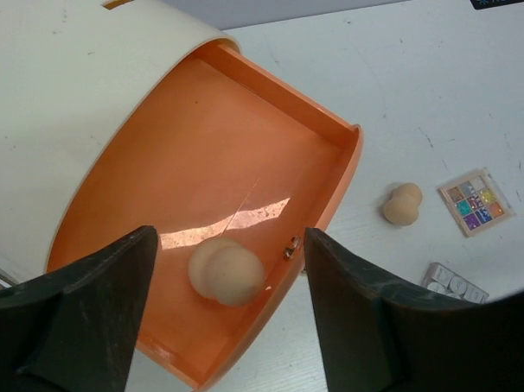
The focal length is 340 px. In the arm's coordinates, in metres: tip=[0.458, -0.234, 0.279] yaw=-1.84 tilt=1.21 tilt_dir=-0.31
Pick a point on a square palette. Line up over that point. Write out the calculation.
Square palette: pixel (475, 199)
Going straight down, the gripper lands at: (224, 248)
Offset right in the picture ≈ 0.330 m
Offset up in the picture ≈ 0.104 m
Picture right, in the arm's axes = (cos(yaw), sin(yaw)) = (cos(-1.84), sin(-1.84)) = (-0.266, -0.964)
Picture up, in the arm's axes = (-sin(yaw), cos(yaw)) = (0.964, -0.266)
Move = offset right × picture right + offset up × picture up = 0.330 × (-0.266, -0.964) + 0.104 × (0.964, -0.266) = (0.012, -0.346) m
Goal = tip + move = (0.458, -0.234) + (0.012, -0.346) = (0.470, -0.580) m
Distance to move = √(0.012² + (-0.346)²) = 0.346 m
Lined up before moving (within 0.02 m)? 0.346 ≥ 0.02, so no
